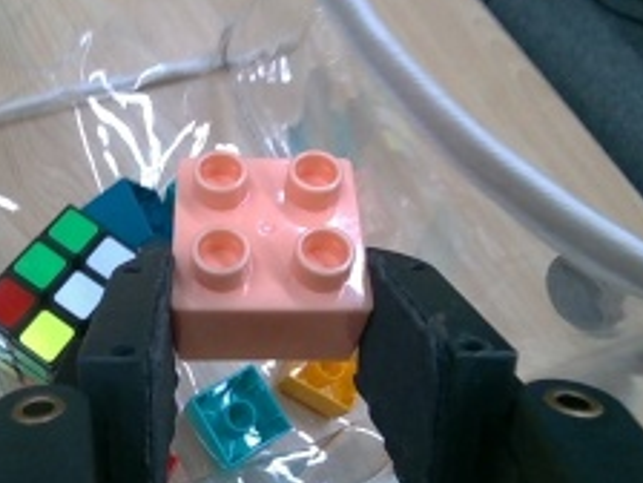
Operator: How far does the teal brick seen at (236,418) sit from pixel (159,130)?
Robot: 15.8 cm
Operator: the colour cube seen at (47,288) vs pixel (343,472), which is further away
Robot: Pixel (343,472)
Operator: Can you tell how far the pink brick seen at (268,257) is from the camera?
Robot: 9.2 cm
